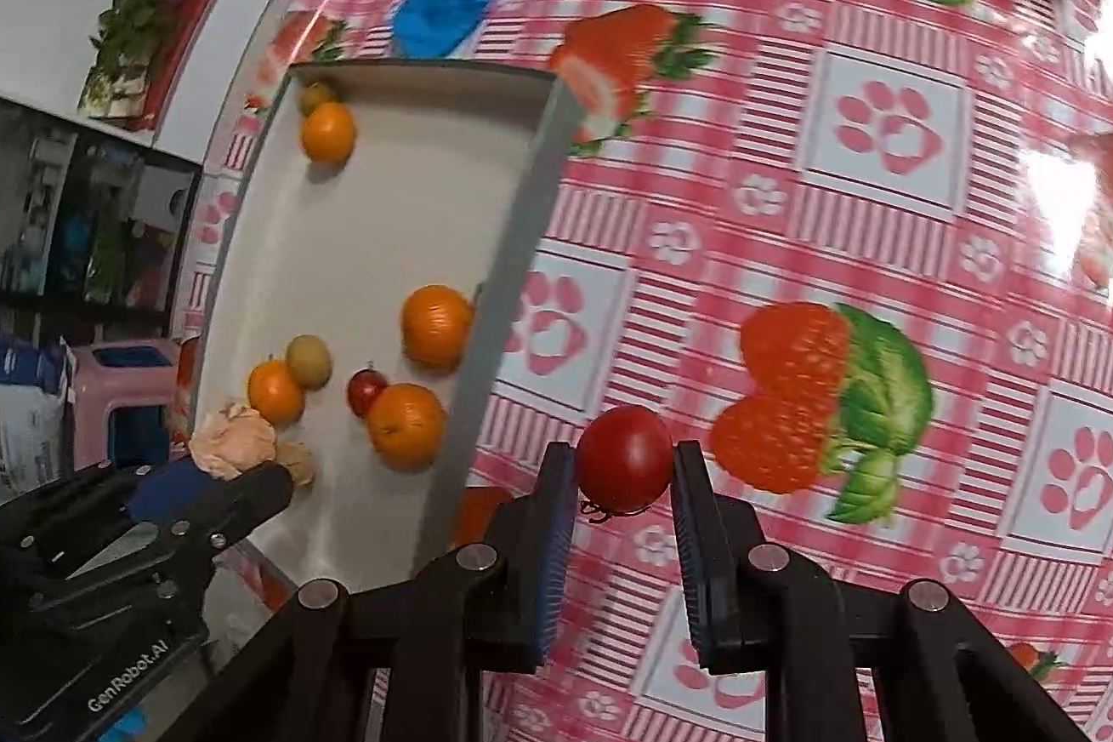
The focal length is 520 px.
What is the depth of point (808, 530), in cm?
18.6
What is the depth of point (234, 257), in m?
0.27
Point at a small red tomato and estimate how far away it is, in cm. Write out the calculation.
Pixel: (625, 453)
Endpoints: (624, 406), (624, 514)
Size in the image = 514 - 406 = 108 px
Actual size ≈ 2.5 cm
Distance = focal length * actual size / size in the image = 520 * 2.5 / 108 = 12.0 cm
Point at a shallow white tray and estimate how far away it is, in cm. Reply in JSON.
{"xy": [445, 191], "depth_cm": 24.5}
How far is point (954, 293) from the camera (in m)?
0.18
